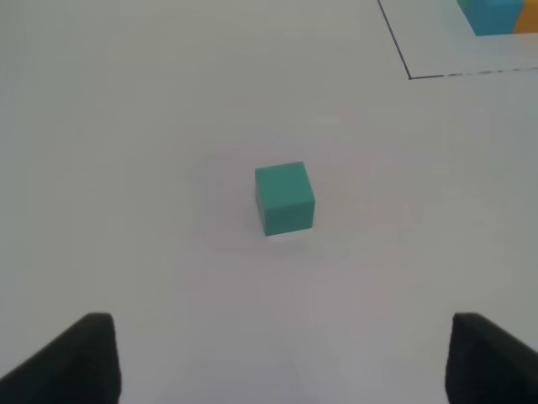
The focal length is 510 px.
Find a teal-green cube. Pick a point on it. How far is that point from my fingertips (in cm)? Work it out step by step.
Where the fingertips would meet: pixel (287, 329), depth ≈ 12.4 cm
Teal-green cube: pixel (284, 194), depth ≈ 38.4 cm
Ahead = object depth − fingertip depth = 38.4 − 12.4 = 26.0 cm
Right of the fingertips ≈ 0.5 cm
Down from the fingertips ≈ -3.9 cm
Straight-line distance = √(ahead² + right² + down²) = √(26.0² + 0.5² + (-3.9)²) = 26.3 cm
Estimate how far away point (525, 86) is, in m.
0.53
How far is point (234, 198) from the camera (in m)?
0.43
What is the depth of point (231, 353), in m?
0.35
